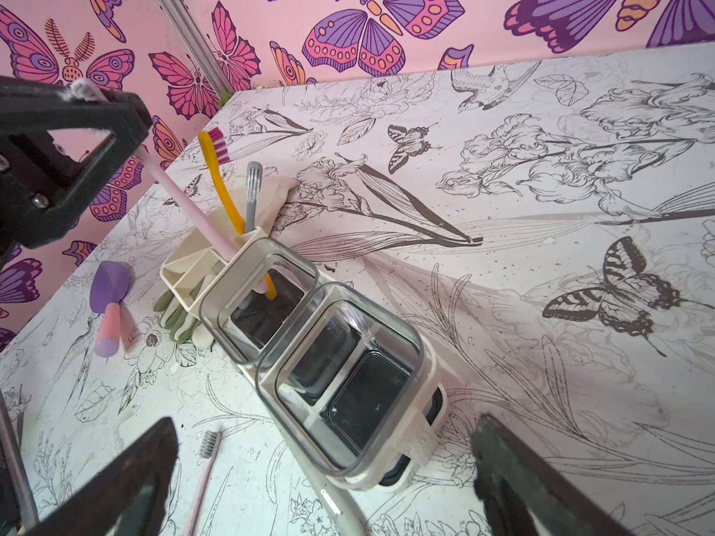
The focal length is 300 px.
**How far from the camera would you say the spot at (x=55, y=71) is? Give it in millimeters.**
about 488mm

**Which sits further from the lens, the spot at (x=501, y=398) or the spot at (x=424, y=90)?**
the spot at (x=424, y=90)

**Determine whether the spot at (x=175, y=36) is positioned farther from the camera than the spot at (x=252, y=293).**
yes

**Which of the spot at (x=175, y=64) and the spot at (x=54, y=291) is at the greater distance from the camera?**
the spot at (x=175, y=64)

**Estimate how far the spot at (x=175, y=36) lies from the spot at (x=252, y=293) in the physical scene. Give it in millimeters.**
about 730mm

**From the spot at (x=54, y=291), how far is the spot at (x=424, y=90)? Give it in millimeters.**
about 793mm

